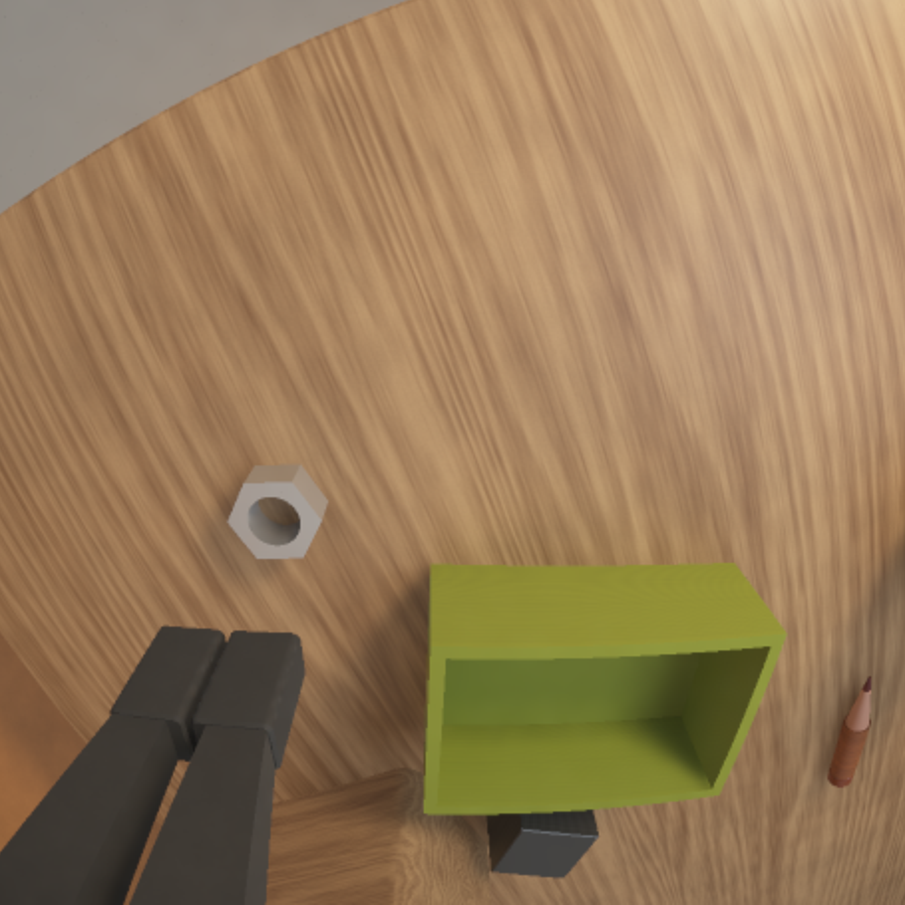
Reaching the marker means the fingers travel 0.272 m right, 0.199 m down and 0.145 m forward.
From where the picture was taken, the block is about 0.270 m away.
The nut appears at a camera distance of 0.248 m.
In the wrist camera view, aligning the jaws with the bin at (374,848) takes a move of 0.003 m right and 0.204 m down.
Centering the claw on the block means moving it 0.082 m right and 0.212 m down.
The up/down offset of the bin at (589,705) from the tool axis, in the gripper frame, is 0.151 m down.
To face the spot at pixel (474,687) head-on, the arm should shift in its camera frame down.
